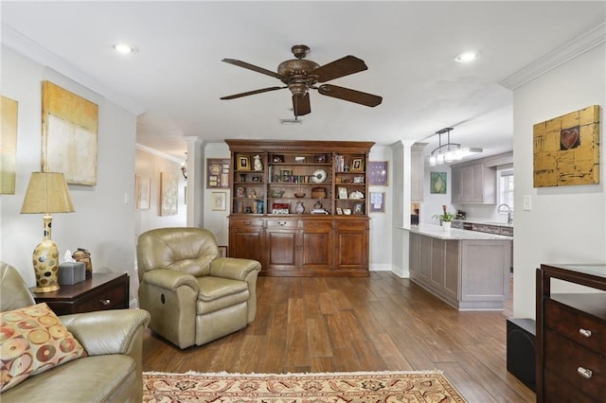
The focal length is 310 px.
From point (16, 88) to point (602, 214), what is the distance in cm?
391

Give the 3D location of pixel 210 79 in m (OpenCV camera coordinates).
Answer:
(-0.81, -1.07, 2.70)

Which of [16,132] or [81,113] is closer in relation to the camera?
[16,132]

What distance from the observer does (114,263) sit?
3.16m

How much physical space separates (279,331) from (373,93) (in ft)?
8.14

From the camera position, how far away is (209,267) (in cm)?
324

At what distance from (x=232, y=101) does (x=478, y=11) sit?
2.36 metres

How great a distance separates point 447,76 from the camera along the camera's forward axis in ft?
8.46

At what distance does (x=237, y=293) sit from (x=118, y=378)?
4.88 ft

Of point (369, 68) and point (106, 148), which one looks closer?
point (369, 68)

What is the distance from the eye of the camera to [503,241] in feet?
11.9

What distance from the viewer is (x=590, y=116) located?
195cm

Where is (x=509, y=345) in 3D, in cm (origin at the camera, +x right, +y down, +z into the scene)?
(152, 106, 225)

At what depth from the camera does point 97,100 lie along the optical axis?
290 centimetres

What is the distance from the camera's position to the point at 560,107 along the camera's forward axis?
2.21 meters

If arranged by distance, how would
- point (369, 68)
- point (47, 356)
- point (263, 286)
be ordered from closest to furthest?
point (47, 356) < point (369, 68) < point (263, 286)

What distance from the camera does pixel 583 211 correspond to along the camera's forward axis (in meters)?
2.02

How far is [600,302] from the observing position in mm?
1690

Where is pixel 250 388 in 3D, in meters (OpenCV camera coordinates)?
(-0.35, 1.25, 2.05)

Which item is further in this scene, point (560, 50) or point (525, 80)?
point (525, 80)

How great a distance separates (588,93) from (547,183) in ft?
2.08

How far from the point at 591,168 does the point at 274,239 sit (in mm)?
4127

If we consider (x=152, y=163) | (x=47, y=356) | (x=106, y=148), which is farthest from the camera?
(x=152, y=163)
